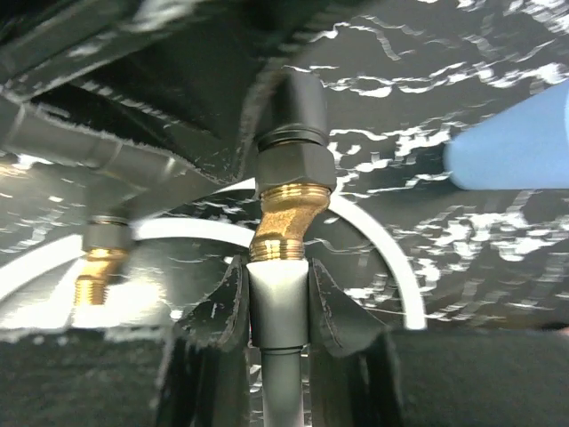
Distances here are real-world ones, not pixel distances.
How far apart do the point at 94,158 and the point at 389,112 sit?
0.27 metres

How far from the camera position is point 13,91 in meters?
0.08

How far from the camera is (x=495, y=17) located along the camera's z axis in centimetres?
38.5

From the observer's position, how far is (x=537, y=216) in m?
0.39

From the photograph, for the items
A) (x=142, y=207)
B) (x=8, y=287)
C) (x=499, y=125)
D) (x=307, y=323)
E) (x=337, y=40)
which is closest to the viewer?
(x=307, y=323)

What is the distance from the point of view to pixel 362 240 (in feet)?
1.05

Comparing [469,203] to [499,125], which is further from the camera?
[469,203]

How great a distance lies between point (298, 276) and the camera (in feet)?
0.38

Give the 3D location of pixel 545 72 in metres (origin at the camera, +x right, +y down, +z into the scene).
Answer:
(0.304, -0.171, 0.407)

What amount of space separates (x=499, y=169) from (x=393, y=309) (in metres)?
0.15

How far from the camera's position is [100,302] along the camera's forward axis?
0.21 meters

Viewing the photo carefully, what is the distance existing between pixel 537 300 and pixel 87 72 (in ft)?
1.53

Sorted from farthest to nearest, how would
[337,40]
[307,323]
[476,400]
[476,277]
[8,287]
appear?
[476,277] > [337,40] > [8,287] > [307,323] > [476,400]

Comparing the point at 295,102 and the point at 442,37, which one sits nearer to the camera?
the point at 295,102

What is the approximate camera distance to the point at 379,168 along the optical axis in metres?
0.33

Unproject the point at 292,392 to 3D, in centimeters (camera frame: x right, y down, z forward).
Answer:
(0.2, 5.8, 11.5)

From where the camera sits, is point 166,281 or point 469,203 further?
point 469,203

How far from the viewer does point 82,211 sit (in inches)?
9.78

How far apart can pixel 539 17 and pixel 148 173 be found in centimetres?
48.8

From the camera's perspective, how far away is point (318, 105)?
125 millimetres

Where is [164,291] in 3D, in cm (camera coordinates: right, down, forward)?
(-9.4, 5.6, 26.3)

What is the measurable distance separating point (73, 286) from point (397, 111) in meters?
0.31

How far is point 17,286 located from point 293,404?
221 millimetres
